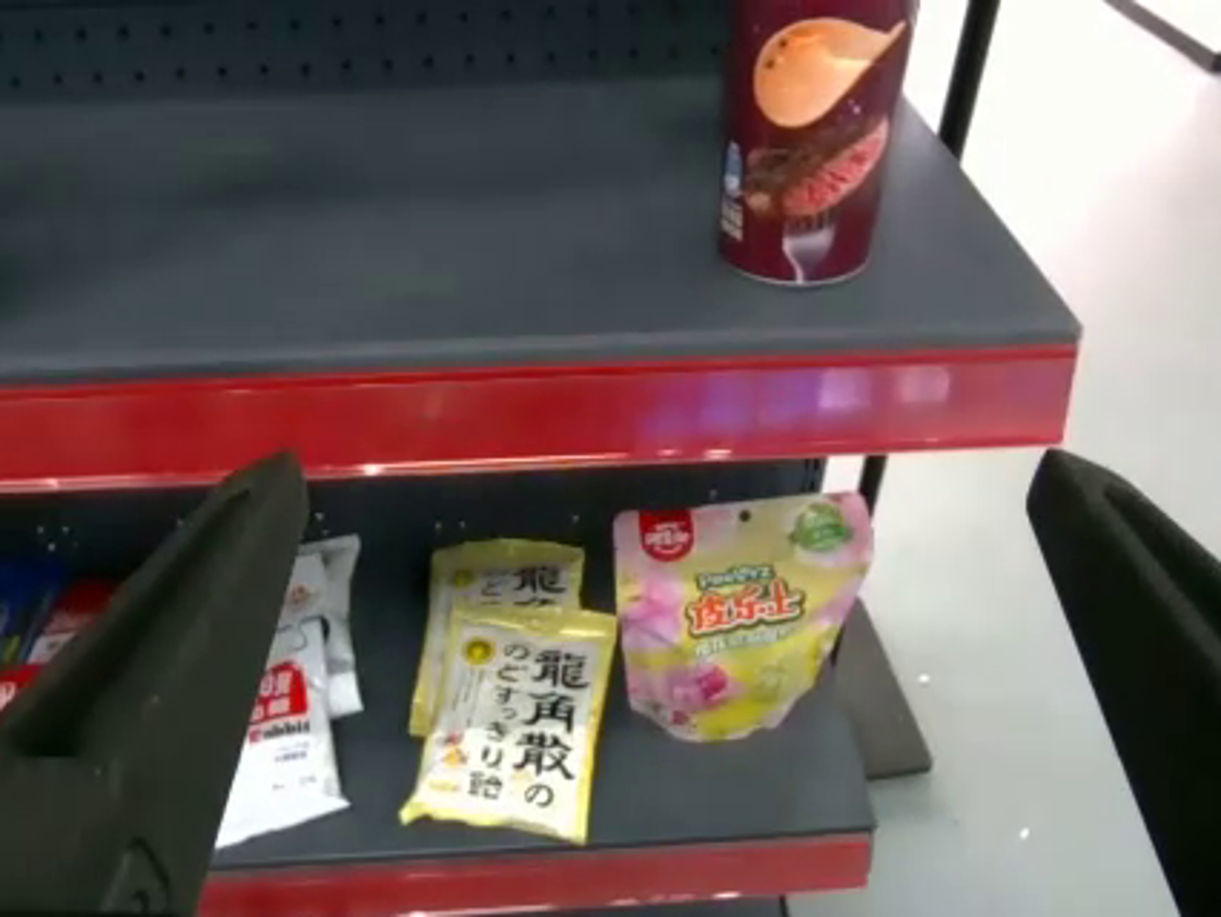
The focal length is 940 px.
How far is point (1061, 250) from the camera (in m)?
2.259
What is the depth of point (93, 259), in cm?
41.8
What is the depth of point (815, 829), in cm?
69.9
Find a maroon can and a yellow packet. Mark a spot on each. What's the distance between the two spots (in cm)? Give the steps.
Maroon can: at (818, 53), depth ≈ 32.6 cm
Yellow packet: at (508, 755), depth ≈ 70.6 cm
Offset across the image ≈ 37.0 cm
Depth offset = 70.6 − 32.6 = 38.0 cm
Straight-line distance = √(offset across the image² + depth offset²) = √(37.0² + 38.0²) = 53.0 cm
